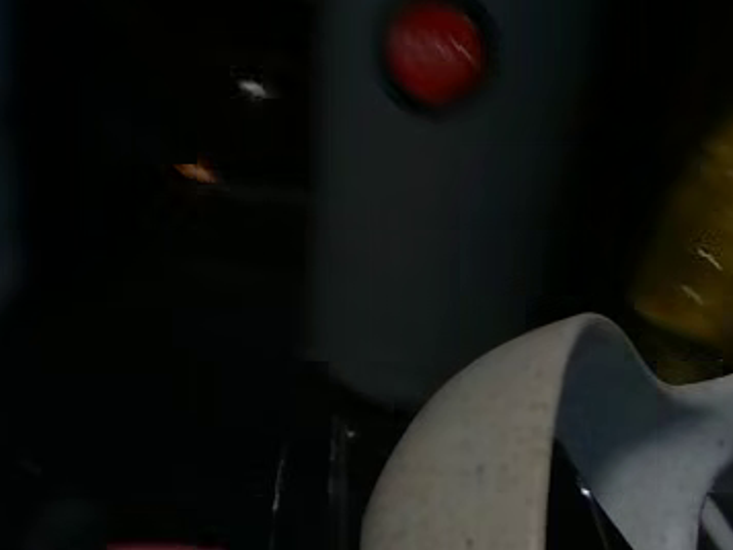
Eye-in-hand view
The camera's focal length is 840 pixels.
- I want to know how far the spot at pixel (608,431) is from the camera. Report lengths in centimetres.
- about 11.4cm
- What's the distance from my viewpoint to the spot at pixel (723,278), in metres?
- about 0.426m
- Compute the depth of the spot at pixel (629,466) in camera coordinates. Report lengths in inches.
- about 4.6in
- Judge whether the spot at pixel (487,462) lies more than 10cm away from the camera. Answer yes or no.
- no
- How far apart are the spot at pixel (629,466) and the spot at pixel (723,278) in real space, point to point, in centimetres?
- about 34.2cm
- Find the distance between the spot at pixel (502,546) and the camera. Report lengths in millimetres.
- about 68mm
